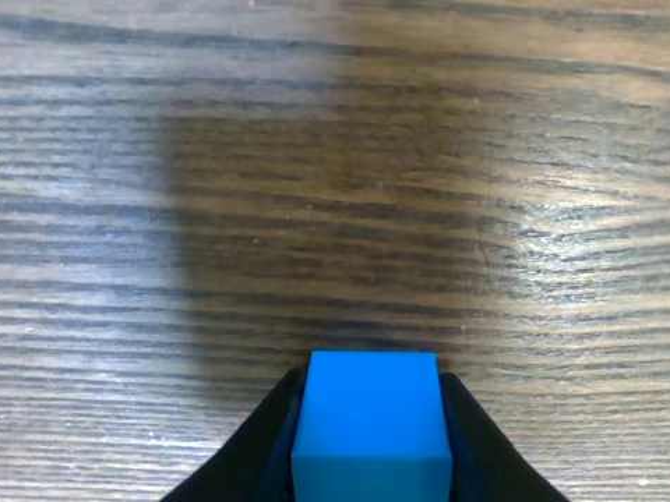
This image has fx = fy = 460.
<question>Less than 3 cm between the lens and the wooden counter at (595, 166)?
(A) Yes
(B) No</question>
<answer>B</answer>
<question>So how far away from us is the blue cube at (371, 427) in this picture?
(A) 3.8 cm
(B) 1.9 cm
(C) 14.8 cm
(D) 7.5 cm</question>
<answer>D</answer>
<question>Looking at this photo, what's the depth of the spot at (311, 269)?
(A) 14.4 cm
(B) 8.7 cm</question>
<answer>B</answer>
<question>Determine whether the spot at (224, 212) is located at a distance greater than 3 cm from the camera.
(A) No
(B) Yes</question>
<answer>B</answer>
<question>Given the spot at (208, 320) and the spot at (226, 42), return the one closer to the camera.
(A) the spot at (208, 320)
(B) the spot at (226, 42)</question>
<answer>B</answer>
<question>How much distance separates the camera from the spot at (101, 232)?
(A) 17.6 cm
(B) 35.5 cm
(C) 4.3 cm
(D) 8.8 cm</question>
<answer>D</answer>
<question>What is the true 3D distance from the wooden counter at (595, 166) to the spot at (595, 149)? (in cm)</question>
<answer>0.3 cm</answer>
